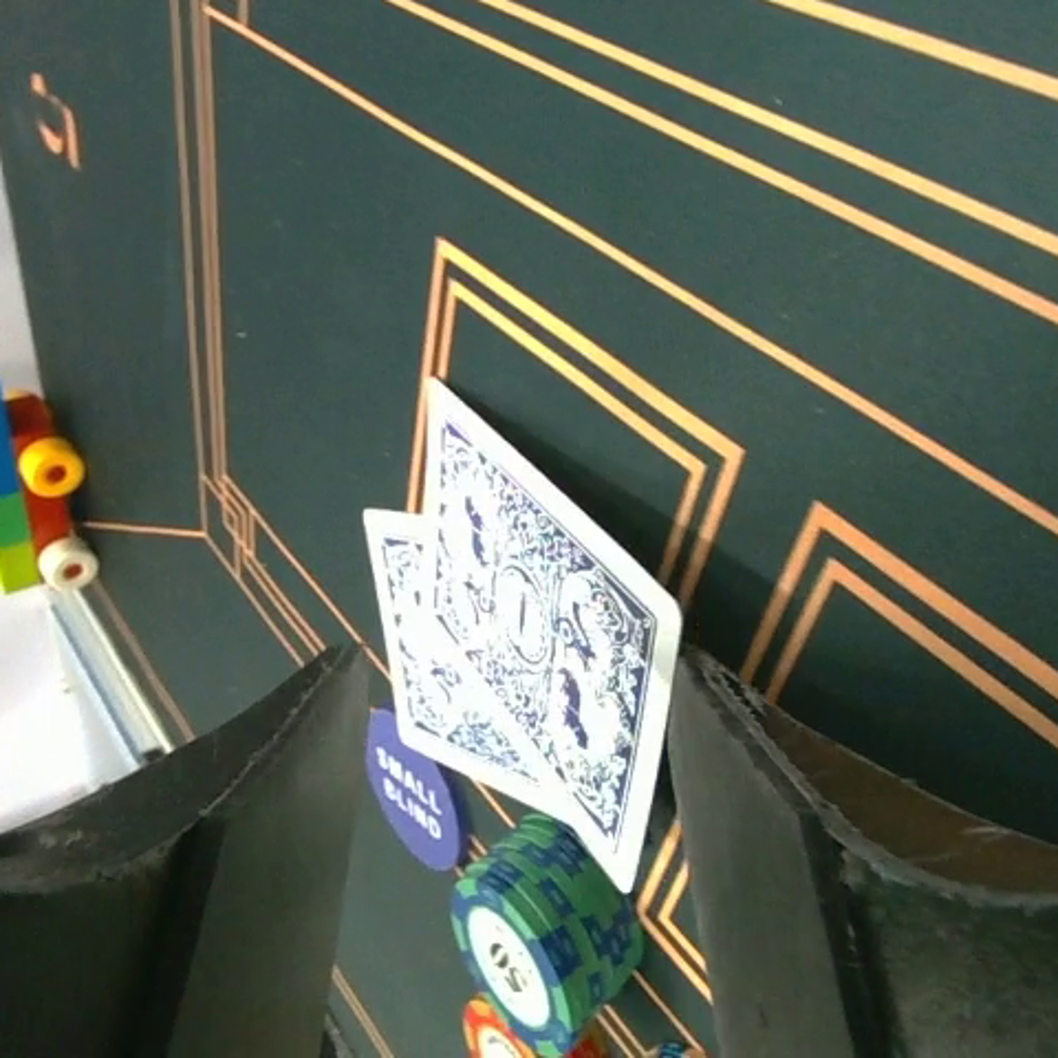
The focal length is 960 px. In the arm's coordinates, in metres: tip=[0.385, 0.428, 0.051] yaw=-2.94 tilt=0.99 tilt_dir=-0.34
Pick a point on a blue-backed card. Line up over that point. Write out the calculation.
Blue-backed card: pixel (554, 611)
Where the gripper would land: (637, 660)
Offset right in the picture: about -0.024 m
Offset up in the picture: about 0.000 m
Picture right, in the arm's axes = (cos(yaw), sin(yaw)) = (cos(-2.94), sin(-2.94)) = (-0.980, -0.200)
Picture up, in the arm's axes = (-sin(yaw), cos(yaw)) = (0.200, -0.980)
Move = offset right * picture right + offset up * picture up = -0.024 * (-0.980, -0.200) + 0.000 * (0.200, -0.980) = (0.024, 0.005) m
New position = tip + move = (0.385, 0.428) + (0.024, 0.005) = (0.409, 0.433) m
Distance to move = sqrt(0.024^2 + 0.005^2) = 0.025 m
Already lined up (within 0.02 m)? 0.025 >= 0.02, so no
